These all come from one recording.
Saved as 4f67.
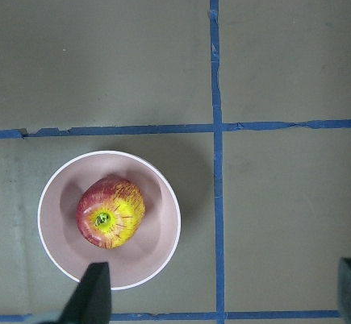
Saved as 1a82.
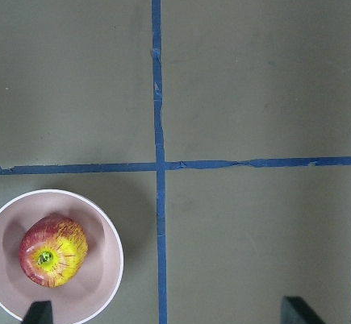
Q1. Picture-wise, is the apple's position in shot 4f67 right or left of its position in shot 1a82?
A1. right

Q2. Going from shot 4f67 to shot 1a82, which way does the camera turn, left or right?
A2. right

